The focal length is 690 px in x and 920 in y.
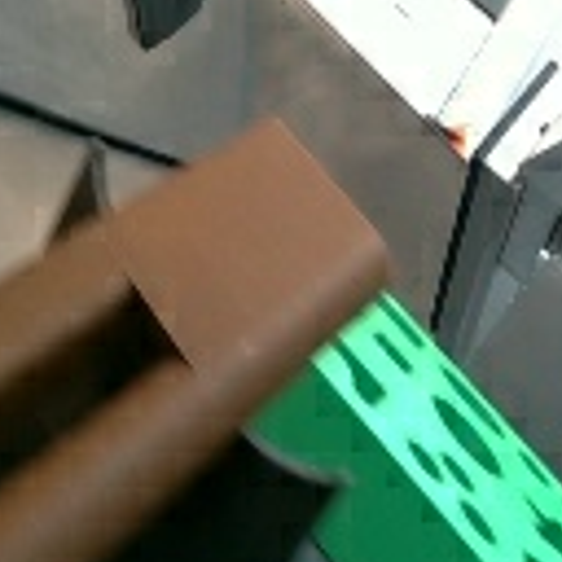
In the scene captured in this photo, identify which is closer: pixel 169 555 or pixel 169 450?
pixel 169 450

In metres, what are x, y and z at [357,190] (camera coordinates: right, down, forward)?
(0.072, -0.063, 0.643)

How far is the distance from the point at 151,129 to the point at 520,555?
1.161 ft

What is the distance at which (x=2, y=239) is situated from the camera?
1.020 ft

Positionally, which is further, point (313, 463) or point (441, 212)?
point (441, 212)

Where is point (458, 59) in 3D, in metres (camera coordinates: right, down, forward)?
(0.595, -0.558, 2.299)

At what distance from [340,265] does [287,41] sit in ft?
1.66

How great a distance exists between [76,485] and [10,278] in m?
0.05

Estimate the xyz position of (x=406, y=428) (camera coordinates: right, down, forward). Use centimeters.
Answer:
(6.2, 5.5, 34.0)

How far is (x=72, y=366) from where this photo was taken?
7.27 inches

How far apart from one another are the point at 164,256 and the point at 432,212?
0.45 meters

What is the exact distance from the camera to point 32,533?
0.15 m

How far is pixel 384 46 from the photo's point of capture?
7.773ft

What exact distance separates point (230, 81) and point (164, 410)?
1.684 feet

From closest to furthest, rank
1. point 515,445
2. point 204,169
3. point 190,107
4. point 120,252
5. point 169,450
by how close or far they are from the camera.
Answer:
point 169,450
point 120,252
point 204,169
point 515,445
point 190,107

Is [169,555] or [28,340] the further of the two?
[169,555]

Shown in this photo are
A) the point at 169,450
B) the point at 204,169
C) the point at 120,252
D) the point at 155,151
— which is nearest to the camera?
the point at 169,450

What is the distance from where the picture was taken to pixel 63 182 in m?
0.40

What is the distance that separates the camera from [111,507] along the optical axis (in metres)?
0.16

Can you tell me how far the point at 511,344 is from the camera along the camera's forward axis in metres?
0.58

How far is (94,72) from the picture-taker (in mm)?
481

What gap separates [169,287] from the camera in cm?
19.3

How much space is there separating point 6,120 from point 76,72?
76 millimetres
